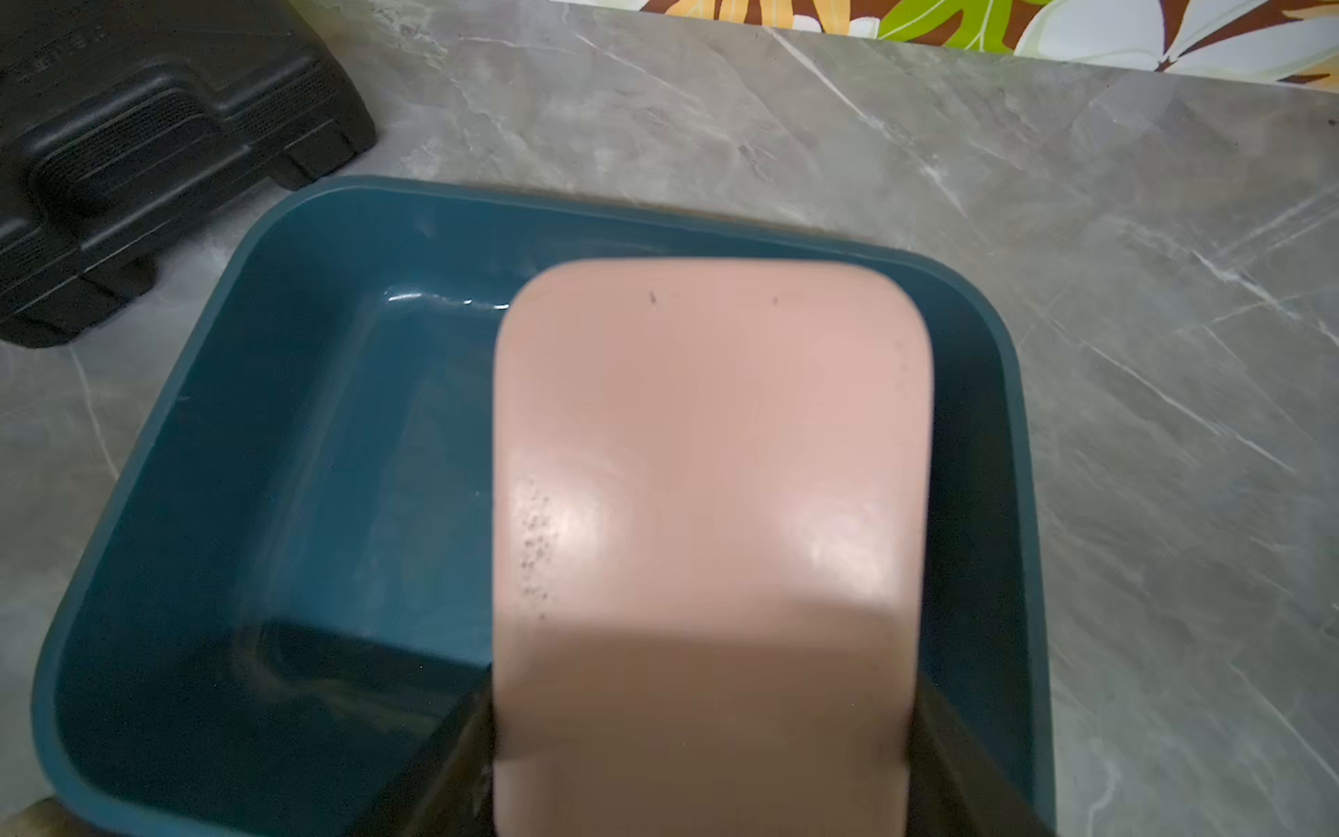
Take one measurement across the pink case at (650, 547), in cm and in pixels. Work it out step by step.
Real size ≈ 6.7 cm
Edge pixels: (494, 547), (925, 548)
Size in the image = sqrt((925 - 494)^2 + (548 - 547)^2) = 431 px
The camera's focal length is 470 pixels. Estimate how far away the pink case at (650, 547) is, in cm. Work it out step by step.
Depth = focal length * real size / size in the image = 470 * 6.7 / 431 = 7.3 cm
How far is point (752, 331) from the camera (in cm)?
7.4
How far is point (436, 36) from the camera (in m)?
0.357
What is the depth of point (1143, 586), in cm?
24.4
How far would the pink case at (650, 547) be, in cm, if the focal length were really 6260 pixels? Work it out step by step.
Depth = focal length * real size / size in the image = 6260 * 6.7 / 431 = 97.3 cm
